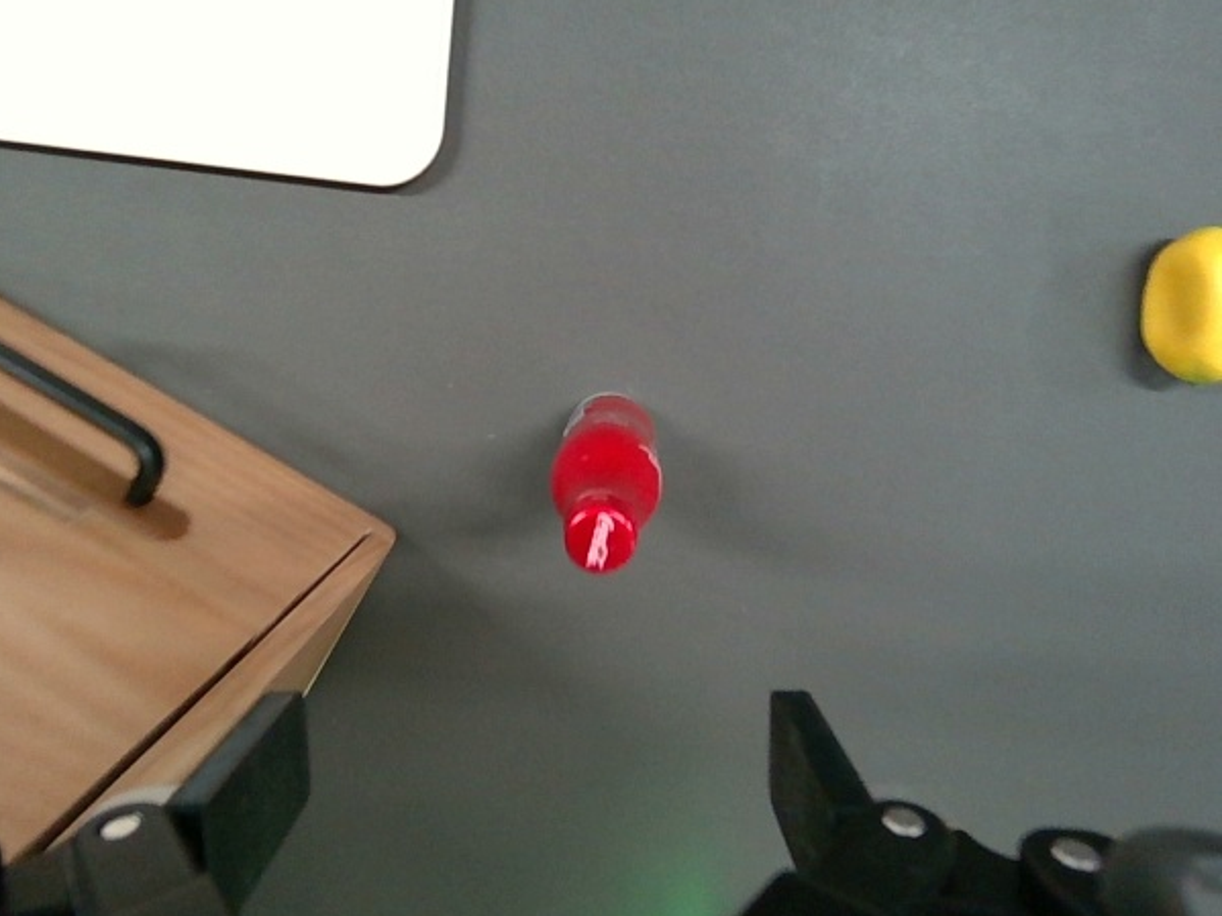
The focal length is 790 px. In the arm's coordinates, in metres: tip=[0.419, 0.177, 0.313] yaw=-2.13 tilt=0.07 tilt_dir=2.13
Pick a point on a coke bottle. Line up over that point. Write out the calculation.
Coke bottle: pixel (606, 482)
Spot straight below the gripper: (571, 480)
Gap right in the image ≈ 0.015 m
Gap up in the image ≈ 0.000 m
Image right, in the arm's axes = (cos(yaw), sin(yaw)) = (cos(-2.13), sin(-2.13)) = (-0.531, -0.848)
Image up, in the arm's axes = (-sin(yaw), cos(yaw)) = (0.848, -0.531)
Move = gap right × image right + gap up × image up = 0.015 × (-0.531, -0.848) + 0.000 × (0.848, -0.531) = (-0.008, -0.013) m
Goal = tip + move = (0.419, 0.177) + (-0.008, -0.013) = (0.411, 0.164) m
Length of the move = √((-0.008)² + (-0.013)²) = 0.015 m
Lined up already (within 0.02 m)? 0.015 < 0.02, so yes
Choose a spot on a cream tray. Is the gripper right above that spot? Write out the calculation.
Cream tray: pixel (182, 49)
Spot straight below the gripper: (571, 480)
Gap right in the image ≈ -0.216 m
Gap up in the image ≈ 0.217 m
Image right, in the arm's axes = (cos(yaw), sin(yaw)) = (cos(-2.13), sin(-2.13)) = (-0.531, -0.848)
Image up, in the arm's axes = (-sin(yaw), cos(yaw)) = (0.848, -0.531)
Move = gap right × image right + gap up × image up = -0.216 × (-0.531, -0.848) + 0.217 × (0.848, -0.531) = (0.299, 0.068) m
Goal = tip + move = (0.419, 0.177) + (0.299, 0.068) = (0.718, 0.245) m
Length of the move = √(0.299² + 0.068²) = 0.307 m
Lined up (within 0.02 m)? 0.307 ≥ 0.02, so no
